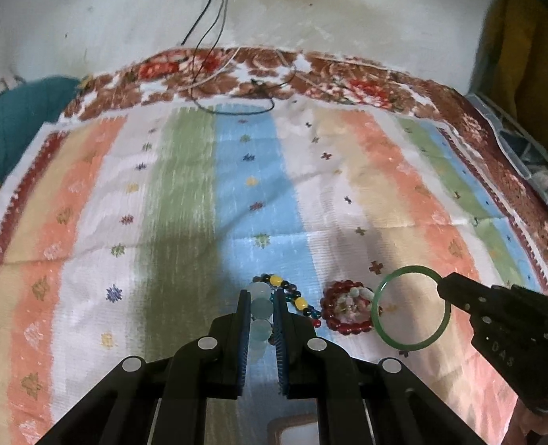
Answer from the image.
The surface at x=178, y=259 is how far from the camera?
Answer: Maybe 276 mm.
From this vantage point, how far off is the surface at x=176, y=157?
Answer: Approximately 390 mm.
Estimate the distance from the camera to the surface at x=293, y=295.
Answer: Approximately 254 mm.
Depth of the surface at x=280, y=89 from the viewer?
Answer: 606 mm, roughly.
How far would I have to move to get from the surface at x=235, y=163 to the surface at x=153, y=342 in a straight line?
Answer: That's roughly 296 mm.
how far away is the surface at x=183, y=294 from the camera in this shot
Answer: That's 249 mm.
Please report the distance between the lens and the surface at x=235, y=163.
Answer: 395 mm, roughly.
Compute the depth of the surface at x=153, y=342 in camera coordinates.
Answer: Roughly 207 mm from the viewpoint.
